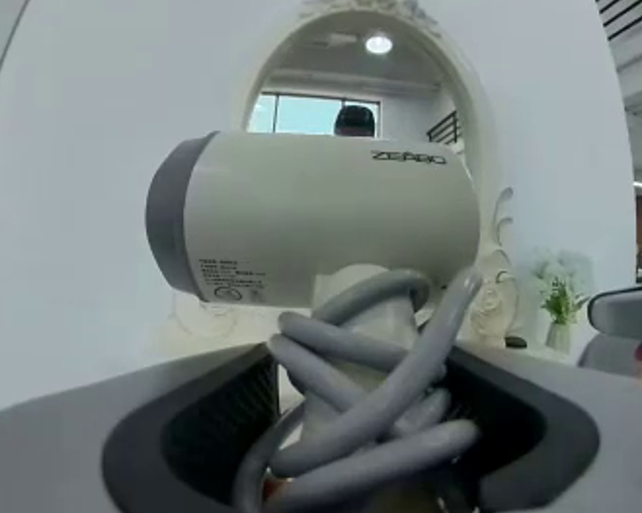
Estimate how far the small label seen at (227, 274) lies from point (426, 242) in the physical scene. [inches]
3.0 inches
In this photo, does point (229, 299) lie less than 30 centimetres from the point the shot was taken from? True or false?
True
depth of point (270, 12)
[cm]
47.2 centimetres
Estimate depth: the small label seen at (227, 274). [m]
0.113 metres
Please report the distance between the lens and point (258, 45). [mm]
457 millimetres
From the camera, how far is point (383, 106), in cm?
53.4 centimetres
